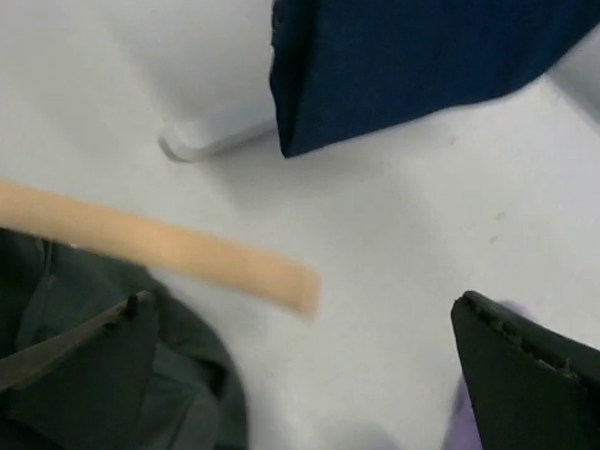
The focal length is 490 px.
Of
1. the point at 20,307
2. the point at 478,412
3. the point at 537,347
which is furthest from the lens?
the point at 20,307

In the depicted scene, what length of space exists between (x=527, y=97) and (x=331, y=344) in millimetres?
353

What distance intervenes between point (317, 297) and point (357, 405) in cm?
9.2

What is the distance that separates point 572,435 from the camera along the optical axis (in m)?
0.081

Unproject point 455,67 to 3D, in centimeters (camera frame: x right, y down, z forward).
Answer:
(9.3, -9.4, 28.9)

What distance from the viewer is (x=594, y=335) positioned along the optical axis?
1.451ft

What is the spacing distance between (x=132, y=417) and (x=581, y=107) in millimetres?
580

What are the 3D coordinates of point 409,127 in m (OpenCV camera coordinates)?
(0.110, -0.098, 0.489)

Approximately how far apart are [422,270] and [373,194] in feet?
0.272

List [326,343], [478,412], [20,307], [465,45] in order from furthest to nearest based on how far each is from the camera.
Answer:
1. [326,343]
2. [20,307]
3. [465,45]
4. [478,412]

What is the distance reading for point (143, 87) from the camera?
452 mm

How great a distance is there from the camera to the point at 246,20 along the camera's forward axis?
49.9cm

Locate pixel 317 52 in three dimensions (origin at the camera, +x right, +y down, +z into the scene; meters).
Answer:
(0.008, -0.078, 0.222)

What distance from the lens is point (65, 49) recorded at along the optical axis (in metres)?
0.452

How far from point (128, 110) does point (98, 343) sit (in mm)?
374

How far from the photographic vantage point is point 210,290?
15.65 inches

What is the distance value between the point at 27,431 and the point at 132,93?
0.412 meters

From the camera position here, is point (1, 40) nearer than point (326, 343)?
No

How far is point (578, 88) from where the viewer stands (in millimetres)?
552

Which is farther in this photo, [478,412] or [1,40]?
[1,40]

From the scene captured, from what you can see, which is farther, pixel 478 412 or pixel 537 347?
pixel 478 412

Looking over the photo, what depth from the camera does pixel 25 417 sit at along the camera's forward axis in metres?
0.081

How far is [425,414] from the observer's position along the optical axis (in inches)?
15.42
